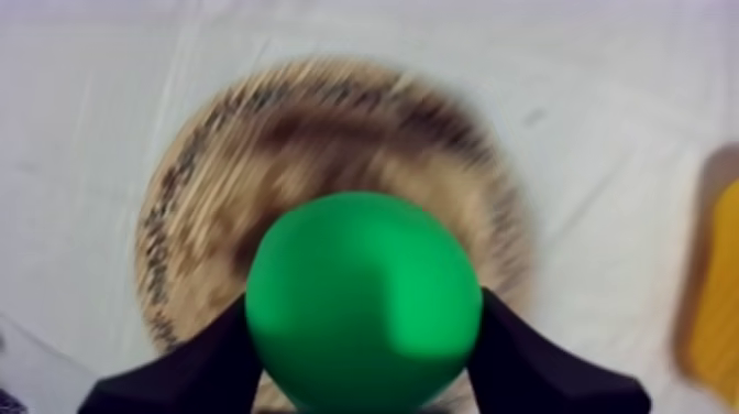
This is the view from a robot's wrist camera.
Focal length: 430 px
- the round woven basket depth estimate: 304mm.
